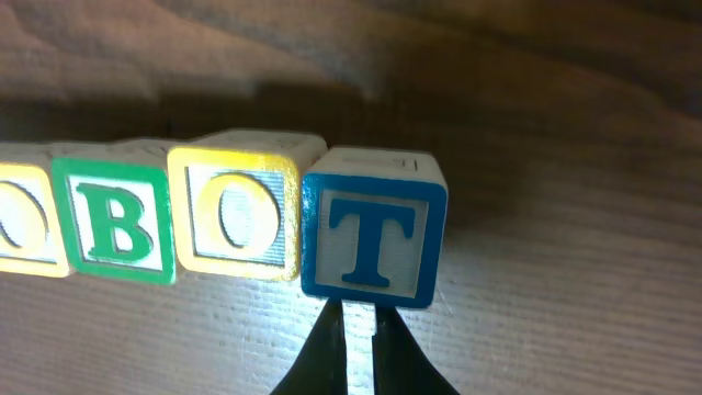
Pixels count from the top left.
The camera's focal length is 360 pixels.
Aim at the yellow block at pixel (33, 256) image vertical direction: up
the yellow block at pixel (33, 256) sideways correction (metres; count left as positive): +0.08
